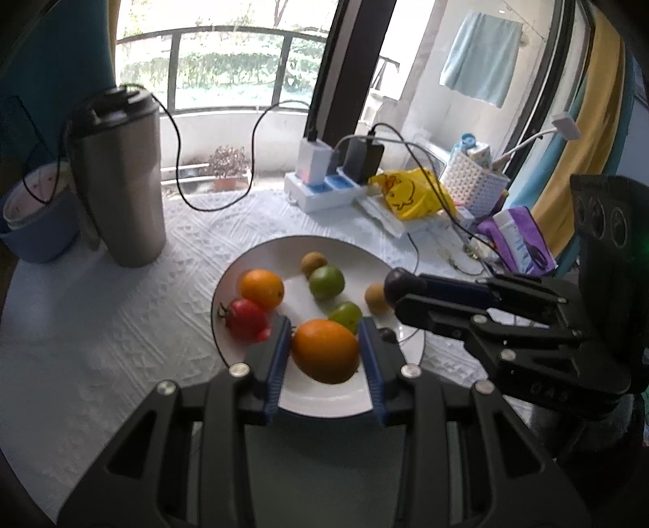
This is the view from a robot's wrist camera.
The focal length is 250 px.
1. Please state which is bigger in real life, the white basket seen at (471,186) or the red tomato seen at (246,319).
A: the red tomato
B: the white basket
B
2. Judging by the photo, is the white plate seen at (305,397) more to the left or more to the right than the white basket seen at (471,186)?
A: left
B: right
A
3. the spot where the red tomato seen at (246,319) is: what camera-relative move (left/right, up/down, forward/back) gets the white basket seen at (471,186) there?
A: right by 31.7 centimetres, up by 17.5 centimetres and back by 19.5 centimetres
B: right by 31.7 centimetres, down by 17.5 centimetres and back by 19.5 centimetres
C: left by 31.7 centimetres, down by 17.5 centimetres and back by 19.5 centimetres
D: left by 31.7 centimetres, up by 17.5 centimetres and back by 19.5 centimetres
C
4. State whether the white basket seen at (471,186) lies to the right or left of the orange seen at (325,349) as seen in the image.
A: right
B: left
A
